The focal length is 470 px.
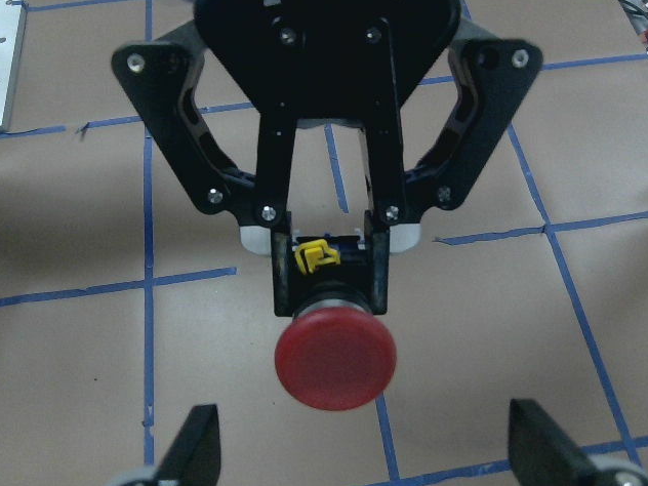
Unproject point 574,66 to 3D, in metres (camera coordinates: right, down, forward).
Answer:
(0.357, -0.252, 0.667)

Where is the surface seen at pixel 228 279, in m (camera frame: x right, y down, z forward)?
(-0.111, 0.042, 0.553)

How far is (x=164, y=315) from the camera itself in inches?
21.16

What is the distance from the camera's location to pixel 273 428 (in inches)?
19.12

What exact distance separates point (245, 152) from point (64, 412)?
36.3 centimetres

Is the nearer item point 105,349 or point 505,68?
point 505,68

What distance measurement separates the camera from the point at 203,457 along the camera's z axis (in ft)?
0.42

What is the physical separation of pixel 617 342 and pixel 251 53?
52.0cm

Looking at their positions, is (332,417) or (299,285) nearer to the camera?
(299,285)

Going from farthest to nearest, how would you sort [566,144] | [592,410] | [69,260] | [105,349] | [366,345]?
[566,144]
[69,260]
[105,349]
[592,410]
[366,345]

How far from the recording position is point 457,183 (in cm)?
18.1

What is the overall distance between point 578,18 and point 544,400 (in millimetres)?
566

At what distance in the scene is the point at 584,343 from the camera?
0.51m

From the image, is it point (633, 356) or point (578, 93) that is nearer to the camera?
point (633, 356)

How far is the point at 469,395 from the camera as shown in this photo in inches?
19.39

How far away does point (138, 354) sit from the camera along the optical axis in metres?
0.52

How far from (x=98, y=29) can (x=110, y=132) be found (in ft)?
0.66

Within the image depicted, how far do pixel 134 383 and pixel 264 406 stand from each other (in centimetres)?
14.1

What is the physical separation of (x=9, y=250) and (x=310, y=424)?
41.6cm

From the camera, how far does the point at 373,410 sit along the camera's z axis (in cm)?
49.0

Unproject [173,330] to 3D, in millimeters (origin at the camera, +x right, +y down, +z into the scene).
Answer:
(-167, 97, 530)

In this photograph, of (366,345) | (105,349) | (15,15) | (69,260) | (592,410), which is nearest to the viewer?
(366,345)

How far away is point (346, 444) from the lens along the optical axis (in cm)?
47.7
